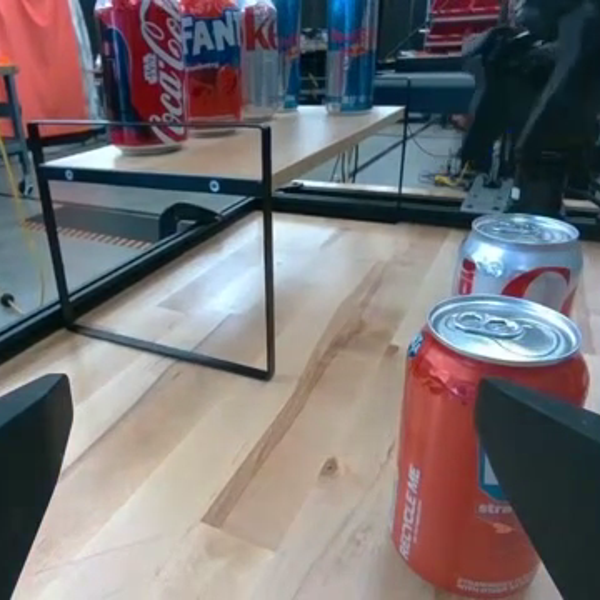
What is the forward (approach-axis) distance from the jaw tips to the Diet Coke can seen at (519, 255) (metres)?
0.182 metres from the fingertips.
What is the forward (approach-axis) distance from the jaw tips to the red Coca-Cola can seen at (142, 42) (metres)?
0.339 metres from the fingertips.
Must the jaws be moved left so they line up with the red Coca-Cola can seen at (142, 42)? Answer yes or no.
yes
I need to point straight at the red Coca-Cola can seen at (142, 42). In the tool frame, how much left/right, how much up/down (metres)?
Shift 0.073 metres left and 0.103 metres up.
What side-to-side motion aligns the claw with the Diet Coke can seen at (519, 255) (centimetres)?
14.5 centimetres right or so.
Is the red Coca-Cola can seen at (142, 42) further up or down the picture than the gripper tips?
In the picture, the red Coca-Cola can seen at (142, 42) appears further up.
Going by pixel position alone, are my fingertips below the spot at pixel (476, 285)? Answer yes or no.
Yes.
